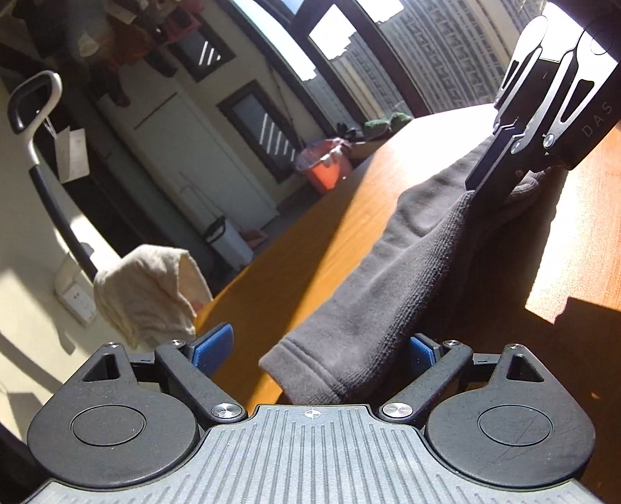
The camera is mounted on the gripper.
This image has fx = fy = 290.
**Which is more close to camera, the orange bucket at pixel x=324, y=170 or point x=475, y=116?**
point x=475, y=116

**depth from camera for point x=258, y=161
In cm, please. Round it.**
257 cm

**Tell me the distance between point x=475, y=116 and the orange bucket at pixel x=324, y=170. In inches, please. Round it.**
70 in

